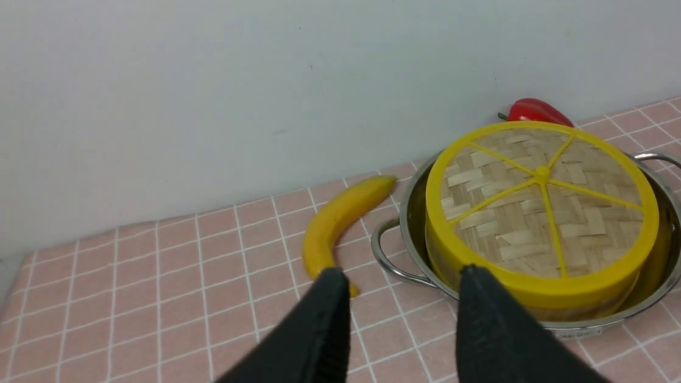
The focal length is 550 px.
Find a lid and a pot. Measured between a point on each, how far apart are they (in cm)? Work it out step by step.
Lid: pixel (543, 205), depth ~ 51.3 cm
Pot: pixel (583, 329), depth ~ 46.1 cm
Difference across the image ~ 10.2 cm
Depth difference = 51.3 - 46.1 = 5.2 cm
Distance = sqrt(difference across the image**2 + depth difference**2) = sqrt(10.2**2 + 5.2**2) = 11.4 cm
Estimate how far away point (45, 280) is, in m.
0.626
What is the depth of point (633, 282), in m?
0.498
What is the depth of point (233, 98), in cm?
61.5
